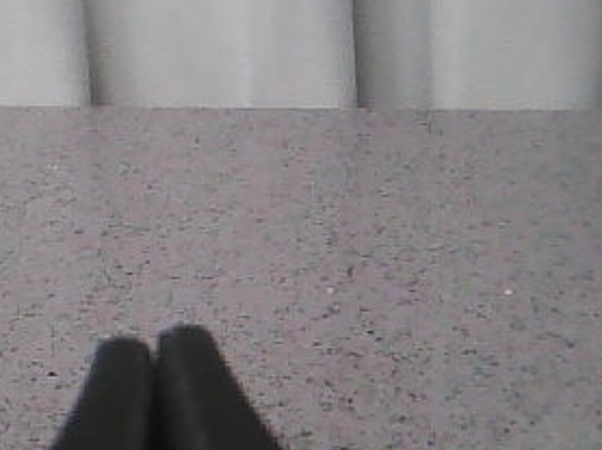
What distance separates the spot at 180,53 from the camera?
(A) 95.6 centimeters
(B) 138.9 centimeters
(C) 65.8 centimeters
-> (C) 65.8 centimeters
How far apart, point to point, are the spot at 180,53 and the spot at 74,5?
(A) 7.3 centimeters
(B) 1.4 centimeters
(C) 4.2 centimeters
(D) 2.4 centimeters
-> (A) 7.3 centimeters
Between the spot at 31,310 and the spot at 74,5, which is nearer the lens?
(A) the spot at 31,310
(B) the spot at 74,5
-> (A) the spot at 31,310
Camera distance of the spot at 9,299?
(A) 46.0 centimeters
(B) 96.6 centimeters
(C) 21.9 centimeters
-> (A) 46.0 centimeters
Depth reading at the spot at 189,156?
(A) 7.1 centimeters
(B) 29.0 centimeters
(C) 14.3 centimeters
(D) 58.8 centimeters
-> (D) 58.8 centimeters
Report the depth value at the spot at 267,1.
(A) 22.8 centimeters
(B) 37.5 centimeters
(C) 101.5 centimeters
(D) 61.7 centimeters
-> (D) 61.7 centimeters
